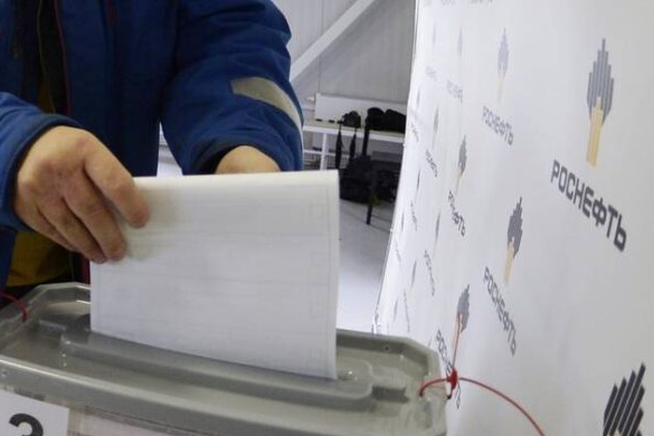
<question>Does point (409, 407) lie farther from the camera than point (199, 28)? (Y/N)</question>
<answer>N</answer>
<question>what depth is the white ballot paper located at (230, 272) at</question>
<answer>Around 103.6cm</answer>
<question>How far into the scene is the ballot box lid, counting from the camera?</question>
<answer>Around 105.5cm</answer>
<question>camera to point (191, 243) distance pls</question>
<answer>Around 103.8cm</answer>
